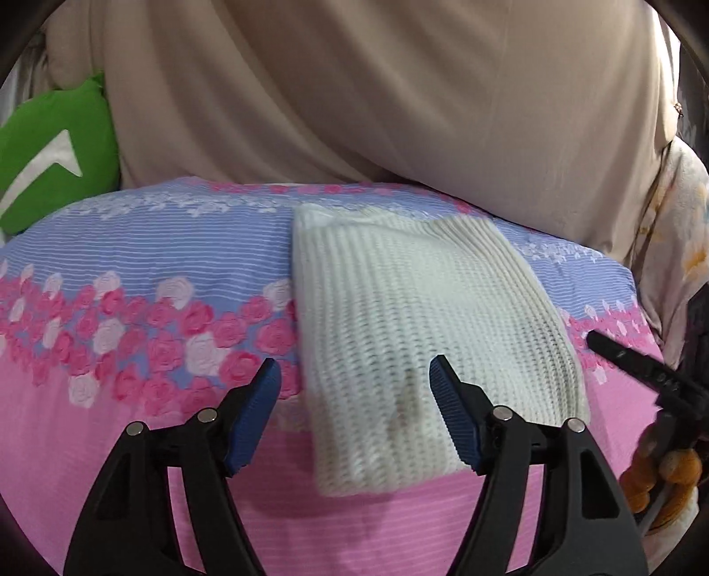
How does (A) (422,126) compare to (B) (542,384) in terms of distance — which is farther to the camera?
(A) (422,126)

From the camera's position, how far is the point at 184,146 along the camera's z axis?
1.139 ft

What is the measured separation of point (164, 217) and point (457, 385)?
1.089ft

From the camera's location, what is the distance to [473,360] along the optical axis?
148 mm

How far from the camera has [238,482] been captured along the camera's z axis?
5.05 inches

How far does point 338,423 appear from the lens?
12.6cm

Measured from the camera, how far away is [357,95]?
294mm

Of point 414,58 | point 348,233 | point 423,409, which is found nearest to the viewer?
point 423,409

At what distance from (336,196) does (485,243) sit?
20.9 cm

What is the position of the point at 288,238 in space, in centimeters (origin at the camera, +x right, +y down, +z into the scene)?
(-7.0, -5.4, 28.3)

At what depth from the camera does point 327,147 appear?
1.306 feet

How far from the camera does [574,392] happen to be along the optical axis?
0.138m

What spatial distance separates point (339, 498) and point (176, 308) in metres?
0.196

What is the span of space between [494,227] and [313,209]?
193 millimetres

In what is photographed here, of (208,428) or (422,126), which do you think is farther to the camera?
(422,126)

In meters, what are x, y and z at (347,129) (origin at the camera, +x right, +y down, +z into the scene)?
(-0.009, -0.236, 0.353)

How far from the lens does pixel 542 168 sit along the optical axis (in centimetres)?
35.8

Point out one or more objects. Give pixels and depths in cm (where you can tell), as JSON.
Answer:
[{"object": "folded white knit garment", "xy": [417, 337], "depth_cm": 15.0}, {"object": "beige curtain", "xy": [355, 89], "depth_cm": 28.5}, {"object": "orange plush toy", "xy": [683, 467]}, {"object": "green cushion", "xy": [53, 155]}]
